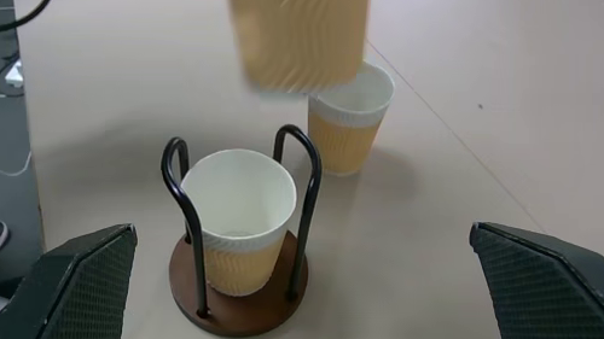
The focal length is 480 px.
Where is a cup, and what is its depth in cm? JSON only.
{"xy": [242, 192], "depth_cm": 31.9}
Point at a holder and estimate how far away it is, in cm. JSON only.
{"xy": [224, 315], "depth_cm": 32.8}
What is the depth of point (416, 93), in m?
0.52
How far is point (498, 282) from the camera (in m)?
0.09
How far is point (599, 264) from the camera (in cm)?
7.4
